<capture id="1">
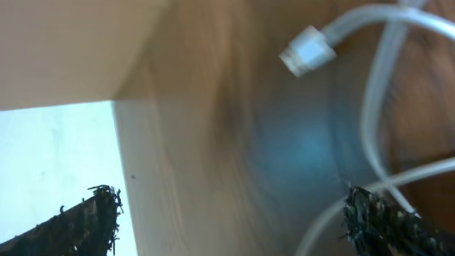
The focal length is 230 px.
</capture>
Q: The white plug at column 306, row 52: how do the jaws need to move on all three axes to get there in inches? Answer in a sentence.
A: Relative to the jaws and in their own frame, the white plug at column 306, row 52 is 1.7 in right, 2.2 in up and 2.2 in forward.
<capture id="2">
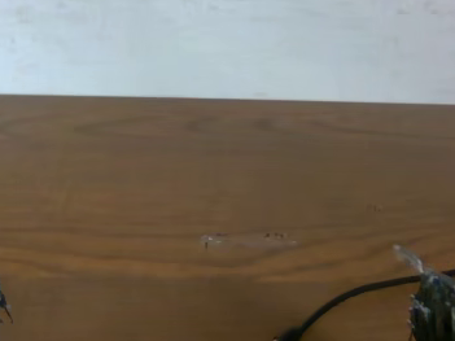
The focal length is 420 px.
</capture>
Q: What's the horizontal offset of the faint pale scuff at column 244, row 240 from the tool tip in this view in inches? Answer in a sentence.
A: Measured left/right from the fingertips, the faint pale scuff at column 244, row 240 sits 1.6 in right.
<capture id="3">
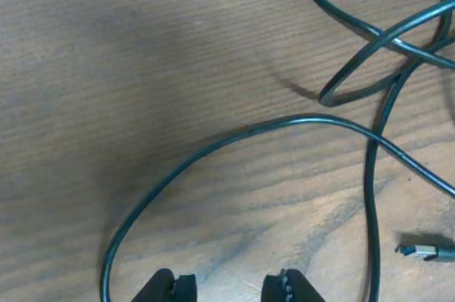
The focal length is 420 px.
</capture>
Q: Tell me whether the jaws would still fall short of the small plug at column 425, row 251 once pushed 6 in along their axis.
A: No
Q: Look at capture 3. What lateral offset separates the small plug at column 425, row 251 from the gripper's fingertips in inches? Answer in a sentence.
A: To be in line with the small plug at column 425, row 251, the fingertips should slide 4.4 in right.
